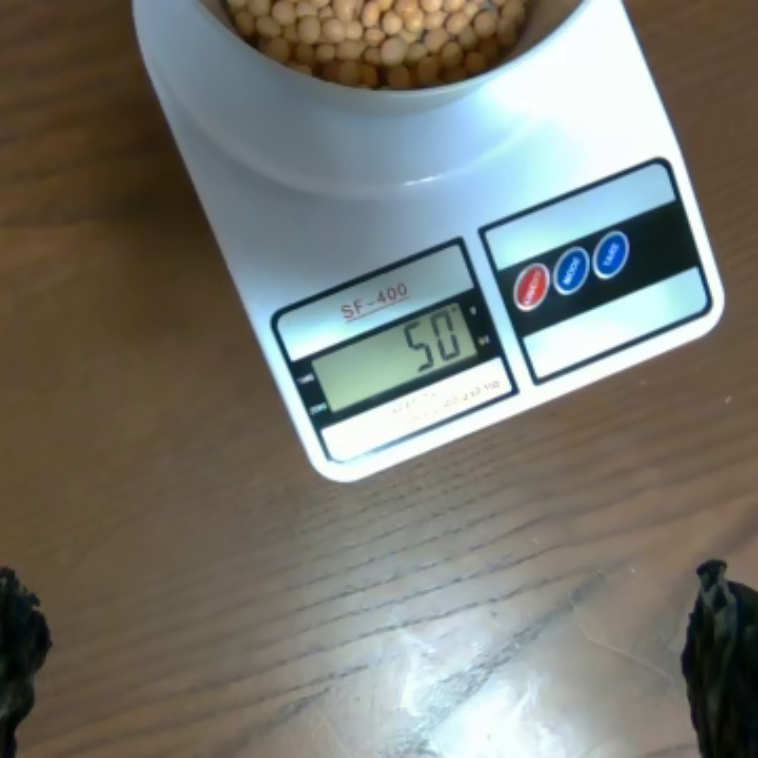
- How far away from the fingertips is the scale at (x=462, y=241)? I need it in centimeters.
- 15.3 cm
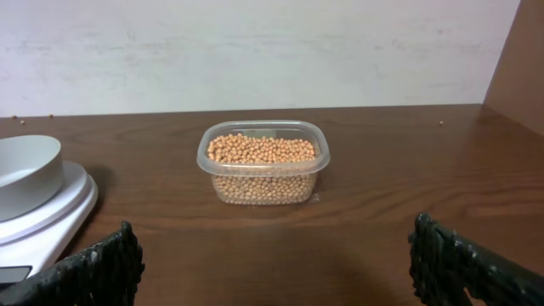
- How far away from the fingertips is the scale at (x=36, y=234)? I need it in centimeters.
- 31.0 cm
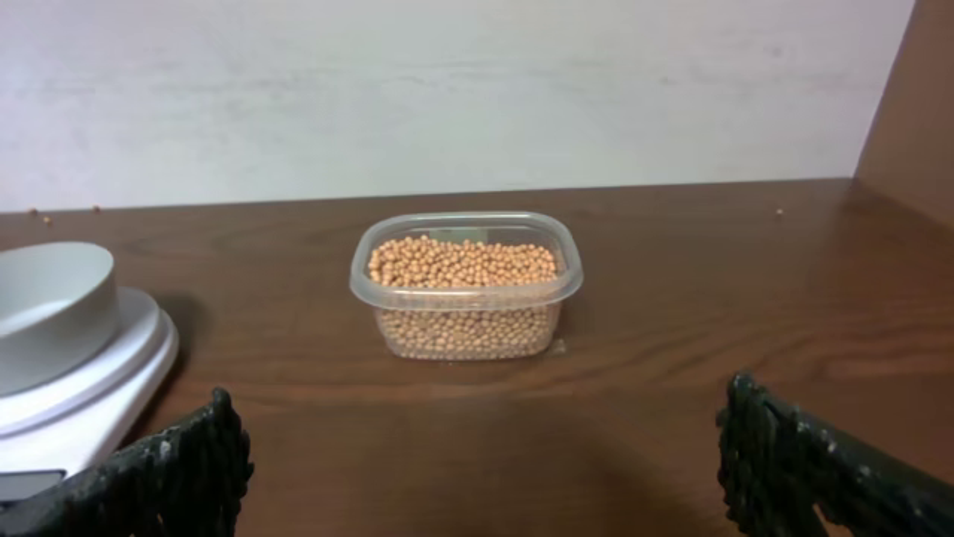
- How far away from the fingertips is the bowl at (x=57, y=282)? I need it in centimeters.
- 38.7 cm
